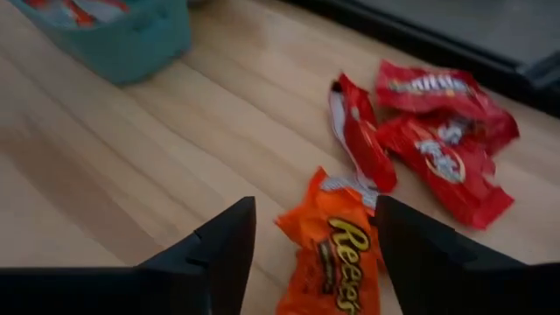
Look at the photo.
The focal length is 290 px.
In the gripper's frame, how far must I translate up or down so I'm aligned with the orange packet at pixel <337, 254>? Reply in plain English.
The up/down offset of the orange packet at pixel <337, 254> from the tool axis, in the end effector's frame, is 27 mm down.
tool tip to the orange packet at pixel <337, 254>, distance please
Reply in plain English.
The orange packet at pixel <337, 254> is located 31 mm from the end effector's fingertips.
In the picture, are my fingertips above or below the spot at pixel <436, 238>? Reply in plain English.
The fingertips appear above the spot at pixel <436, 238> in the picture.
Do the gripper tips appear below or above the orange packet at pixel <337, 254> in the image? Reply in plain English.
The gripper tips appear above the orange packet at pixel <337, 254> in the image.
